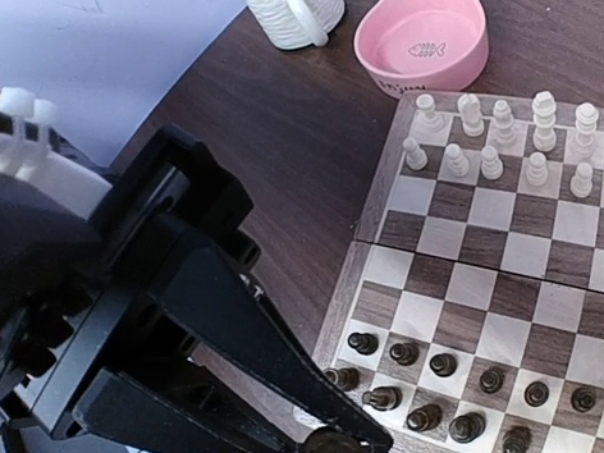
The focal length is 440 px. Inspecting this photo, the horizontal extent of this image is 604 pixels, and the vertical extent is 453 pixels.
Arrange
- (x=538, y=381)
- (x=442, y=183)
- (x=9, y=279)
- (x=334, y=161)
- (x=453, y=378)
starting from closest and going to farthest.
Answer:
1. (x=9, y=279)
2. (x=538, y=381)
3. (x=453, y=378)
4. (x=442, y=183)
5. (x=334, y=161)

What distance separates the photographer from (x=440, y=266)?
0.286 metres

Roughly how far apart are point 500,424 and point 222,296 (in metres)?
0.216

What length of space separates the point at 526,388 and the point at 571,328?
0.155ft

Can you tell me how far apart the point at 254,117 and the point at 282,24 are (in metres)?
0.110

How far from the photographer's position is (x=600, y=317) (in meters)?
0.220

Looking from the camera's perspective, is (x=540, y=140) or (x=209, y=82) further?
(x=209, y=82)

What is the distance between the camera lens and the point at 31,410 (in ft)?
0.314

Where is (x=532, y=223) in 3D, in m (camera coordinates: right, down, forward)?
(0.155, -0.003, 0.265)

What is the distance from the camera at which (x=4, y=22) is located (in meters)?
0.435

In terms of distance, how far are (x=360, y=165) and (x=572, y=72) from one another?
21.3 centimetres

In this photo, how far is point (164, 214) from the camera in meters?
0.109

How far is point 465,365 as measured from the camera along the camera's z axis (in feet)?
0.832

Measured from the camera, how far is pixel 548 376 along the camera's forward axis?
0.225m

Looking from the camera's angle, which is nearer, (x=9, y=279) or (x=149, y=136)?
(x=9, y=279)

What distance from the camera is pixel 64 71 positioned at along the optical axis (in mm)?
527

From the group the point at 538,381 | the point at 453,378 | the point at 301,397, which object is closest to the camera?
the point at 301,397

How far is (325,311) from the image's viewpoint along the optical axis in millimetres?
343

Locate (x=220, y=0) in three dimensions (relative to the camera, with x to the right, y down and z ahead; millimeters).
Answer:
(-131, -355, 616)

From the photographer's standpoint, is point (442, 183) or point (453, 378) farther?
point (442, 183)

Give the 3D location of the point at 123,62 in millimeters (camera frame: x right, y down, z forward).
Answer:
(-265, -242, 575)

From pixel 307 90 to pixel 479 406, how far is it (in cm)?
34.9

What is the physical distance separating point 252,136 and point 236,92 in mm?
84
